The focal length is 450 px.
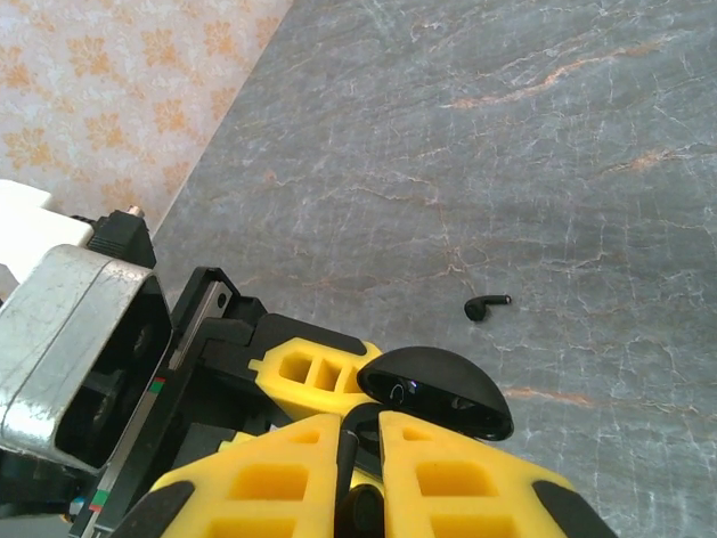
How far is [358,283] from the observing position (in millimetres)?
397

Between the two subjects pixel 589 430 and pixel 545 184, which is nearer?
pixel 589 430

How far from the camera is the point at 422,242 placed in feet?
1.233

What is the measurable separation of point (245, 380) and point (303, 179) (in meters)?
0.372

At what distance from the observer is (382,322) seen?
1.207 ft

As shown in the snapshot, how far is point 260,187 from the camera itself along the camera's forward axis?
53.0 centimetres

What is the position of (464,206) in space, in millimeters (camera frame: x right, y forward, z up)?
(87, 366, 51)

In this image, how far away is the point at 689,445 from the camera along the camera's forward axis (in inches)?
9.24

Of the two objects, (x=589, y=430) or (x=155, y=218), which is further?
(x=155, y=218)

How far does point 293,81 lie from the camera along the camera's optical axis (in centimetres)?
58.0

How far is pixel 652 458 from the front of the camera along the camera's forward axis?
0.241 meters

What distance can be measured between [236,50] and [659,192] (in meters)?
0.648

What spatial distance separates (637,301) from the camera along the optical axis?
0.272m

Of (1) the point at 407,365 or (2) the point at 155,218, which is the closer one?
(1) the point at 407,365

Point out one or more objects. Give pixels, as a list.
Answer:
- black earbud (344,454)

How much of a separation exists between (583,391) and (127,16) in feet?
2.257

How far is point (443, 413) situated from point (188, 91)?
2.264 ft

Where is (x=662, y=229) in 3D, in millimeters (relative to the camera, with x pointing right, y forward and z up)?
(194, 279, 25)
